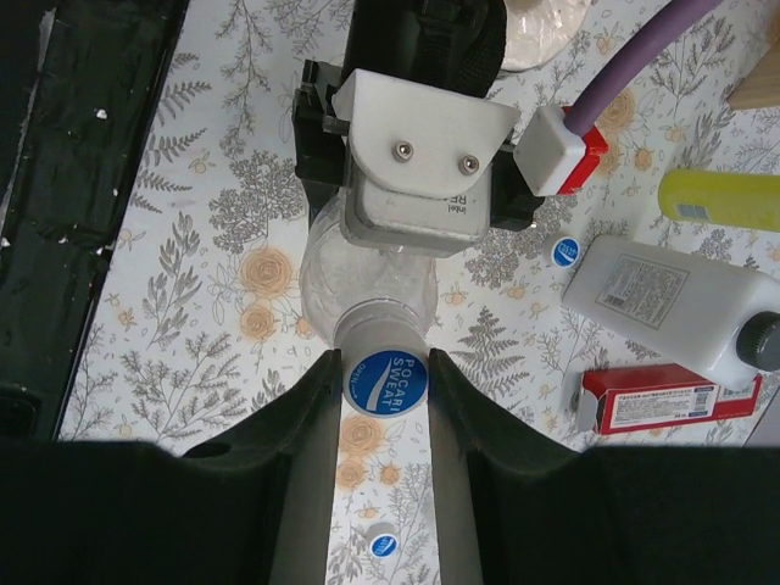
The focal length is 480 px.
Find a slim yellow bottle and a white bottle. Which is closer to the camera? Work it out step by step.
Slim yellow bottle: at (737, 200), depth ≈ 37.1 cm
White bottle: at (708, 313), depth ≈ 30.9 cm
Depths: 30.9 < 37.1
Answer: white bottle
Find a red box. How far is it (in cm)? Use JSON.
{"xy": [648, 396], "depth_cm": 45.8}
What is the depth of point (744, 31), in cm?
42.0
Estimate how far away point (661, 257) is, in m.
0.361
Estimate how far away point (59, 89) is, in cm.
31.3
